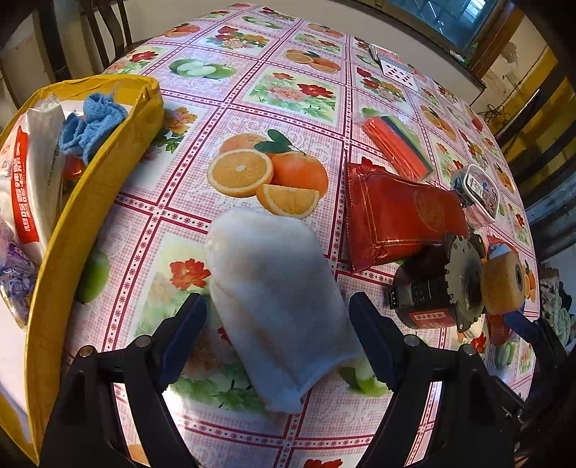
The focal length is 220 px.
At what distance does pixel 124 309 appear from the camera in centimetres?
10.7

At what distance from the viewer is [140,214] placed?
132mm

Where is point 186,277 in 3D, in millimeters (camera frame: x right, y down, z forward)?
(-54, 25, 124)

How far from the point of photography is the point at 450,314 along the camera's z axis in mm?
95

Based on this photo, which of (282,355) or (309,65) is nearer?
(282,355)

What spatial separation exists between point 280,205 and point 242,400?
12.9 cm

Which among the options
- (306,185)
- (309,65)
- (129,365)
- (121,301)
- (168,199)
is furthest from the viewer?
(309,65)

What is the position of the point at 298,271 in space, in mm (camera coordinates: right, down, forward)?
(12, 19, 119)

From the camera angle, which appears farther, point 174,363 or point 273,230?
point 273,230

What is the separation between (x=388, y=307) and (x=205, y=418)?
14.4 cm

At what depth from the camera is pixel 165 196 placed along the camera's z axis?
0.459ft

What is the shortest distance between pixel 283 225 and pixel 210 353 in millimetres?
85

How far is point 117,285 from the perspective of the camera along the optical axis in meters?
0.111

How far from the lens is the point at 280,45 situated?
264 mm

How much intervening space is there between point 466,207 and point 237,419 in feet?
0.984

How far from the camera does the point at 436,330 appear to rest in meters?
0.141

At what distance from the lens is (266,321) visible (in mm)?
113

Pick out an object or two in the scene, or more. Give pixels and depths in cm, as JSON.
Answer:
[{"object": "white towel", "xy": [274, 310], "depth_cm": 11.4}, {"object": "yellow box", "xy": [90, 202], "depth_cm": 9.4}, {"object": "worktop", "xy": [299, 90], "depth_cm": 21.4}]
